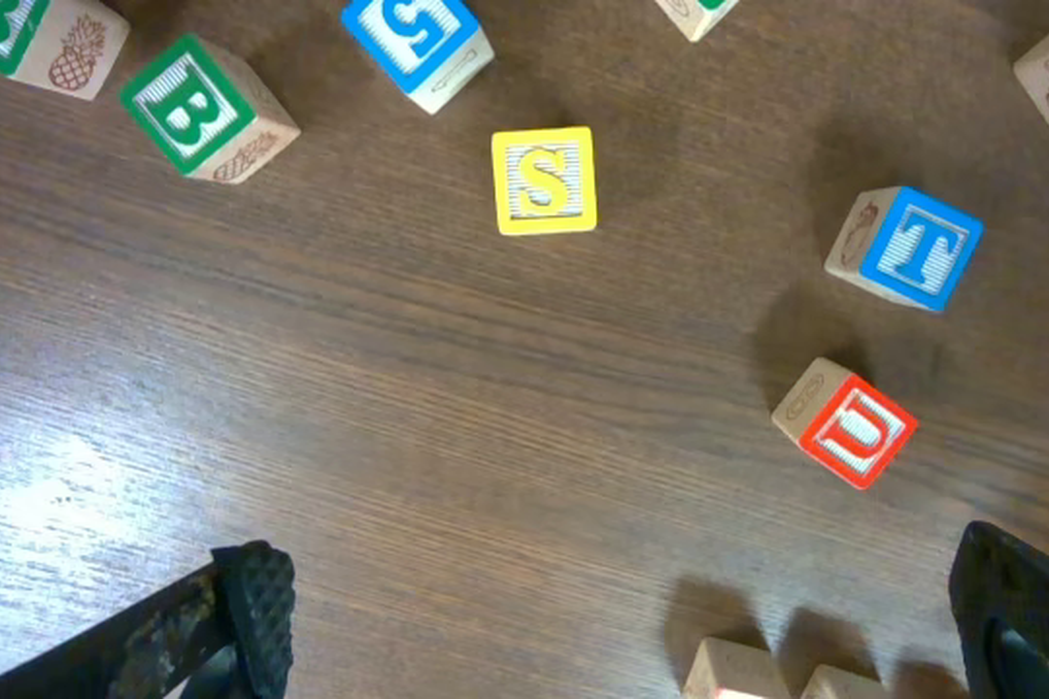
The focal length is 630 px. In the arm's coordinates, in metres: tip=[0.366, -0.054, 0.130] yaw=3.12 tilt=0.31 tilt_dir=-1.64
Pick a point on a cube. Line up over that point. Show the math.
Cube: at (906, 243)
Where the gripper would land: (594, 388)
Error right in the image ≈ 0.096 m
Error up in the image ≈ 0.053 m
Image right, in the arm's axes = (cos(yaw), sin(yaw)) = (cos(3.12), sin(3.12)) = (-1.000, 0.022)
Image up, in the arm's axes = (-sin(yaw), cos(yaw)) = (-0.022, -1.000)
Move = error right × image right + error up × image up = 0.096 × (-1.000, 0.022) + 0.053 × (-0.022, -1.000) = (-0.097, -0.051) m
New position = tip + move = (0.366, -0.054) + (-0.097, -0.051) = (0.269, -0.105) m
Length of the move = √((-0.097)² + (-0.051)²) = 0.110 m
Lined up to begin with (within 0.02 m)? 0.110 ≥ 0.02, so no
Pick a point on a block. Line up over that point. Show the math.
Block: at (203, 105)
Where the gripper would land: (594, 388)
Error right in the image ≈ -0.118 m
Error up in the image ≈ 0.091 m
Image right, in the arm's axes = (cos(yaw), sin(yaw)) = (cos(3.12), sin(3.12)) = (-1.000, 0.022)
Image up, in the arm's axes = (-sin(yaw), cos(yaw)) = (-0.022, -1.000)
Move = error right × image right + error up × image up = -0.118 × (-1.000, 0.022) + 0.091 × (-0.022, -1.000) = (0.116, -0.094) m
New position = tip + move = (0.366, -0.054) + (0.116, -0.094) = (0.482, -0.148) m
Length of the move = √(0.116² + (-0.094)²) = 0.149 m
Lined up to begin with (within 0.02 m)? 0.149 ≥ 0.02, so no
